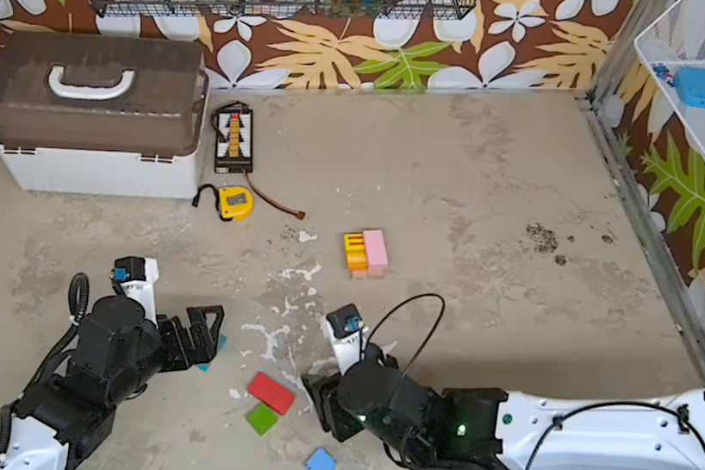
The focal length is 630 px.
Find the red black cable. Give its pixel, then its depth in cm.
(297, 213), 105.1 cm
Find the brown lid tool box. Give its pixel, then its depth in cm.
(96, 132), 96.6 cm
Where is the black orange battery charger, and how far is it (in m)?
(233, 135), 1.142 m
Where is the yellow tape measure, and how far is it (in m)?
(237, 203), 1.042 m
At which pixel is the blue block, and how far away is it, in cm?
(321, 465), 80.8 cm
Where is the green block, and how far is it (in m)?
(263, 419), 0.848 m
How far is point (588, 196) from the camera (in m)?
1.081
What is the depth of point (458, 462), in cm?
59.0
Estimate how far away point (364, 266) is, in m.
0.958
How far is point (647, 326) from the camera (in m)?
0.947
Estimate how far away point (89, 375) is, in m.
0.649
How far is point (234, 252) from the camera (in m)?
1.011
